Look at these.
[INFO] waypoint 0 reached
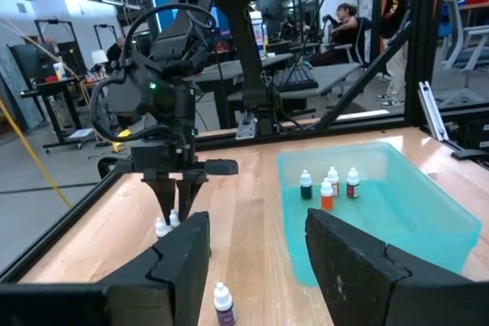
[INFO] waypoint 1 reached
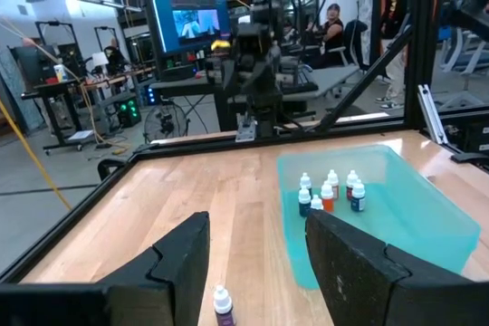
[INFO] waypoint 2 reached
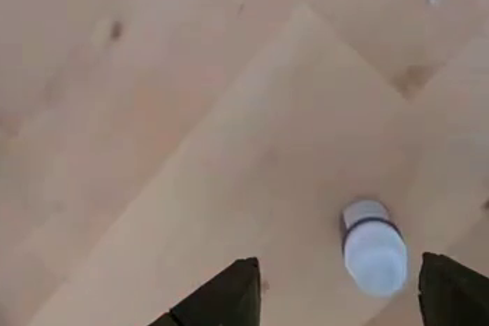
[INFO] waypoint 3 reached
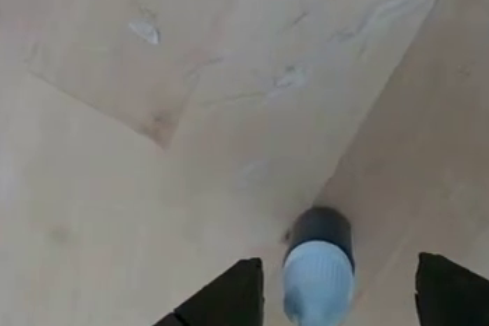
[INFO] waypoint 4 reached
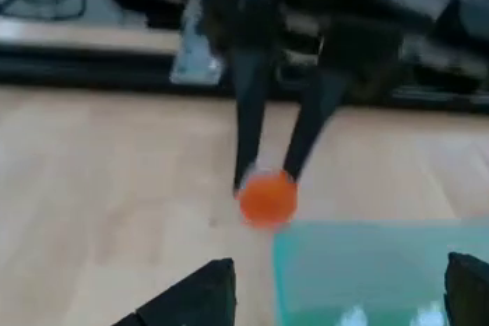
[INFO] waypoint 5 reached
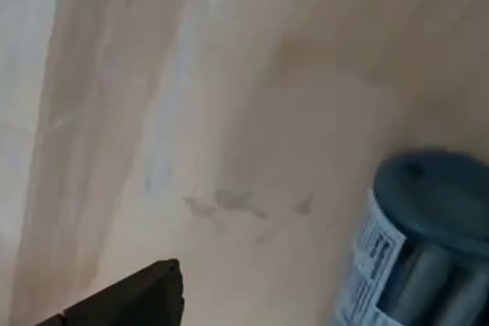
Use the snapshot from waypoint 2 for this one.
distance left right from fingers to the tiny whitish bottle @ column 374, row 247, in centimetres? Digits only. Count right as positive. 1.2
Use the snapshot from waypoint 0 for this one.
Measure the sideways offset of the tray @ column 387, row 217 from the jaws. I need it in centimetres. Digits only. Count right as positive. 21.3
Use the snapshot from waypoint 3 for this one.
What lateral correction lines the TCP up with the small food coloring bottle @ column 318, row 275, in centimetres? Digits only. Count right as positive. -0.5
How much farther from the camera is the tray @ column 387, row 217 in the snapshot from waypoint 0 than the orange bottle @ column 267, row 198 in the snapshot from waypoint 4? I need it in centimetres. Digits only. 25.0
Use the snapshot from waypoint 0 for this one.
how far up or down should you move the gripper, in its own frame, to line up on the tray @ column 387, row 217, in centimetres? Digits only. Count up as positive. -15.2
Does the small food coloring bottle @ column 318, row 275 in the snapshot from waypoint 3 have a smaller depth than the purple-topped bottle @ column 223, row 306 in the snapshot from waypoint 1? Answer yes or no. Yes.
